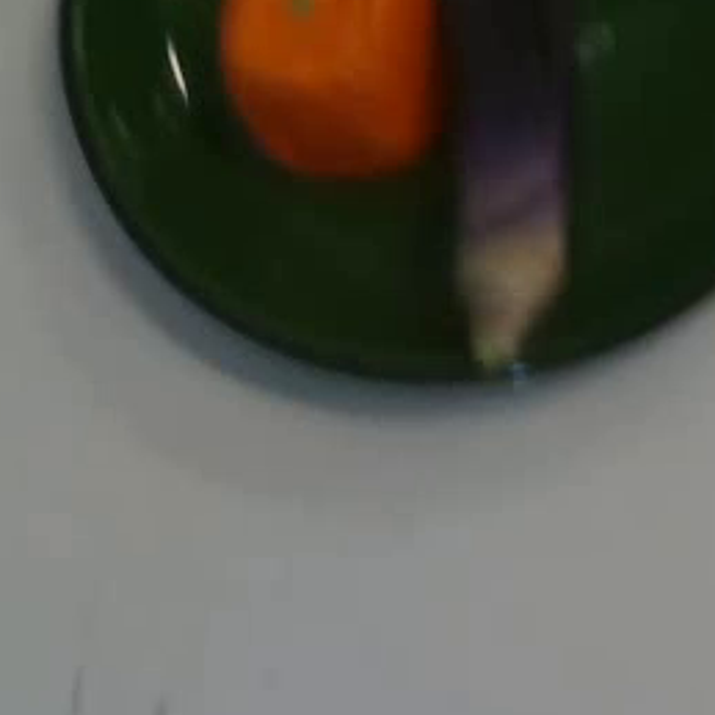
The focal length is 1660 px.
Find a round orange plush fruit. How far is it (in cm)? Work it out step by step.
Location: (332, 9)
Edges: (222, 40), (437, 40)
Size in pixels = 437 − 222 = 215 px
Real size ≈ 5.7 cm
Depth = focal length × real size ÷ size in pixels = 1660 × 5.7 ÷ 215 = 44.0 cm
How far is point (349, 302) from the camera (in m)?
0.446
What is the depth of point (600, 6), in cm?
46.5
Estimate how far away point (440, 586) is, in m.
0.440
